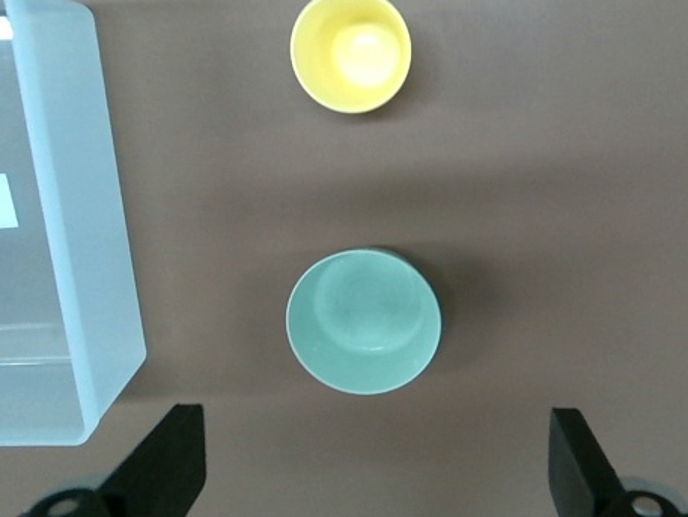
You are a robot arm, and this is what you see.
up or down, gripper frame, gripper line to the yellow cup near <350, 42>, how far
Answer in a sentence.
That's 15.3cm up, gripper frame.

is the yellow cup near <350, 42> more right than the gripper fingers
nope

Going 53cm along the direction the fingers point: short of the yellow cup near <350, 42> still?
nope

